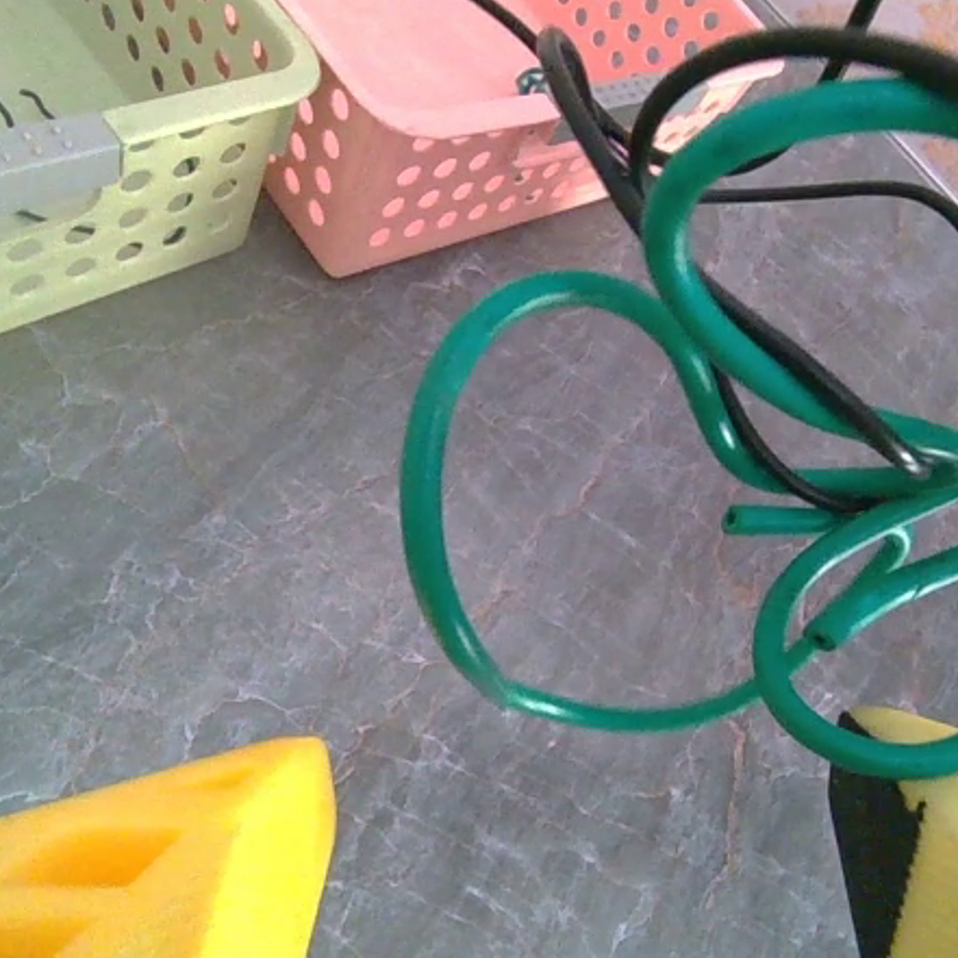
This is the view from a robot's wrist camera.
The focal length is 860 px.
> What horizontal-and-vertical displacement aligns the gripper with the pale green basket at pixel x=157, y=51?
To line the gripper up with the pale green basket at pixel x=157, y=51, it should move 140 millimetres to the left and 65 millimetres up.
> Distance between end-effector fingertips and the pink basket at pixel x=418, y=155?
Distance from the claw tips to the pink basket at pixel x=418, y=155 is estimated at 211 millimetres.
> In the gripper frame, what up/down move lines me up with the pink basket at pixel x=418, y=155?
For the arm to point straight at the pink basket at pixel x=418, y=155, its up/down shift in gripper coordinates is 37 millimetres up.
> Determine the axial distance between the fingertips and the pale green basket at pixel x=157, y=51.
The approach depth from the fingertips to the pale green basket at pixel x=157, y=51 is about 235 millimetres.
